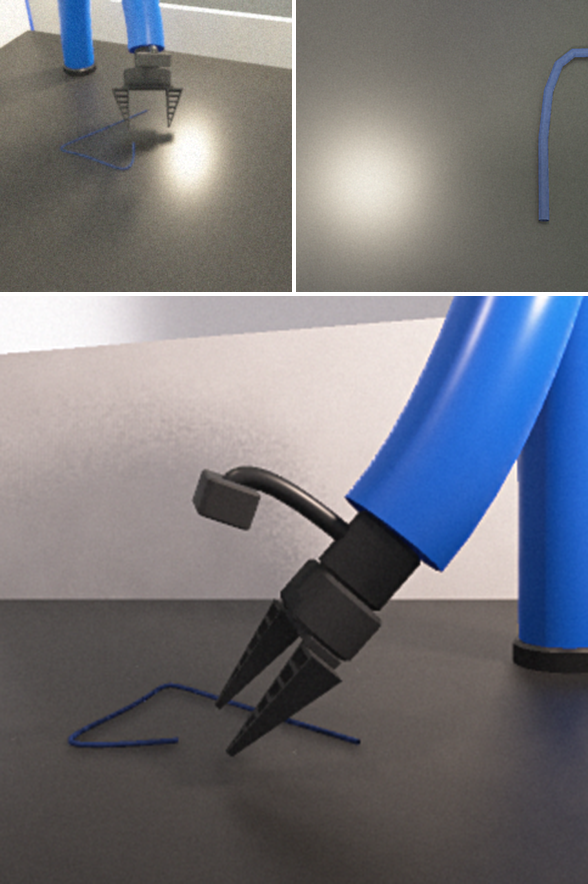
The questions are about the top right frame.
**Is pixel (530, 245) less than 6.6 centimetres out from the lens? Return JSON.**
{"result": false}

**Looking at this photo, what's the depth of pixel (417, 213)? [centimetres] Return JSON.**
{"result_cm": 15.5}

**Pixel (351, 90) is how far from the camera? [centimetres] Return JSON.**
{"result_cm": 17.3}

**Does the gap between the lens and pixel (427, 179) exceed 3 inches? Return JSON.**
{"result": true}

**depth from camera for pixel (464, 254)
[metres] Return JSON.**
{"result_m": 0.150}

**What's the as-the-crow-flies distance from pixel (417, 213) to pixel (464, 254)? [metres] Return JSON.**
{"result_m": 0.023}

